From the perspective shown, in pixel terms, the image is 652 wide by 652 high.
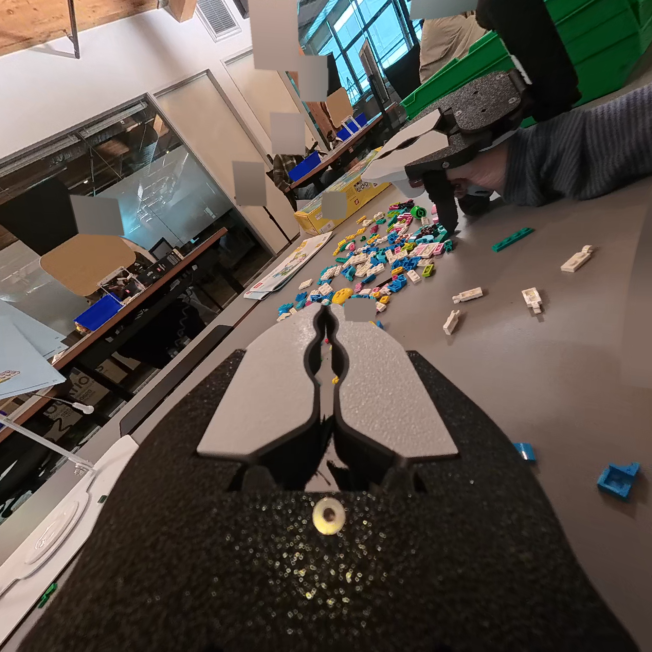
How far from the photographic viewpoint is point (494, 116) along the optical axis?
0.743 ft

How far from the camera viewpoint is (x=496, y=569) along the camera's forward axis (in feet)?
0.142

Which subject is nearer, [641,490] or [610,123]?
[641,490]

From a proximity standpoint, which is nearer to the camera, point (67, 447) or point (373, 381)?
point (373, 381)

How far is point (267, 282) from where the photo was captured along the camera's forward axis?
0.609 m

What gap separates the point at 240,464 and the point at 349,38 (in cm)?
667.3

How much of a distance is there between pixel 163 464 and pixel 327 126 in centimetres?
408.7

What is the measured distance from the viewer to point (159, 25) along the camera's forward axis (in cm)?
332.0

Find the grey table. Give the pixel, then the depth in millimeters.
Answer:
(529,370), 157 millimeters

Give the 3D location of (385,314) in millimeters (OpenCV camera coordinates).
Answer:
(61, -12, 278)

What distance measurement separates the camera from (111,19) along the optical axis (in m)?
3.024

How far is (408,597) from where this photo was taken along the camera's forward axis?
0.041 m

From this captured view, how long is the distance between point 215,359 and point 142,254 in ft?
7.733

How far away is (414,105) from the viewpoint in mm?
486

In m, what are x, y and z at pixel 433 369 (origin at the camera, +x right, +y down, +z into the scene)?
(0.034, 0.014, 0.088)

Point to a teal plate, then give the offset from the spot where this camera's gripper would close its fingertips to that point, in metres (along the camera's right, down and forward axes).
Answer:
(511, 240), offset (0.165, -0.067, 0.100)

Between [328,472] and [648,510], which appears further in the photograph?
[328,472]

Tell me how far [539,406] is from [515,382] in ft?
0.059

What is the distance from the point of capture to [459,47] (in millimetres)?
1559
